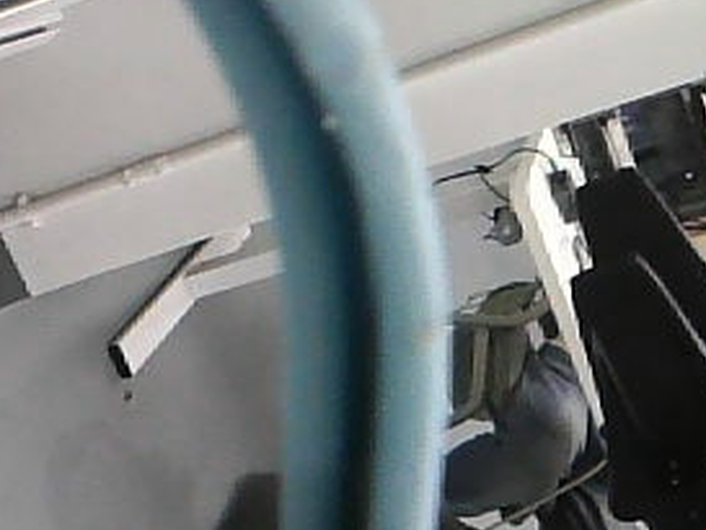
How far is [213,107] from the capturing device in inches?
57.10

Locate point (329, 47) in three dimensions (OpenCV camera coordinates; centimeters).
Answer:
(-0.1, -1.3, 7.8)

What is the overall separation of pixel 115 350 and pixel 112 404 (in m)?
0.08

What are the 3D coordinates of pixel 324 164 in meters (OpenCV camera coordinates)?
(-0.002, -0.006, 0.080)

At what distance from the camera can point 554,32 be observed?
4.328 ft

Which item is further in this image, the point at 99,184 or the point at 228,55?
the point at 99,184

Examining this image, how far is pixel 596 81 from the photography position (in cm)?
133.5

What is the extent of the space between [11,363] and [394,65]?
2.246ft

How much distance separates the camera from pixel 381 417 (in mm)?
86

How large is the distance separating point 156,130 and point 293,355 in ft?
4.63

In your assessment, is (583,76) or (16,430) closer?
(583,76)

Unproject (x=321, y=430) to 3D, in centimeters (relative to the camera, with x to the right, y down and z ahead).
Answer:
(-0.2, 1.1, 8.9)

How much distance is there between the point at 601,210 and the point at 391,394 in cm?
33.7

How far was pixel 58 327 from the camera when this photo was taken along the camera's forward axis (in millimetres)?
1836

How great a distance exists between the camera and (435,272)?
8.3 centimetres

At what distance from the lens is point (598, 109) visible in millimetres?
1397

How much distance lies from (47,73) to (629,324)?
120.3 cm

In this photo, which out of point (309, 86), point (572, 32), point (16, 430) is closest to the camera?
point (309, 86)

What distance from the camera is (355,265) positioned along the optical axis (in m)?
0.08

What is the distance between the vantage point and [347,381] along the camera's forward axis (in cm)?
8.5

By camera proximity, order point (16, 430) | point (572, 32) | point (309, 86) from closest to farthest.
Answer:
1. point (309, 86)
2. point (572, 32)
3. point (16, 430)

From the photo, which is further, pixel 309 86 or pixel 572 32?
pixel 572 32

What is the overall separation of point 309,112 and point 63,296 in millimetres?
1837
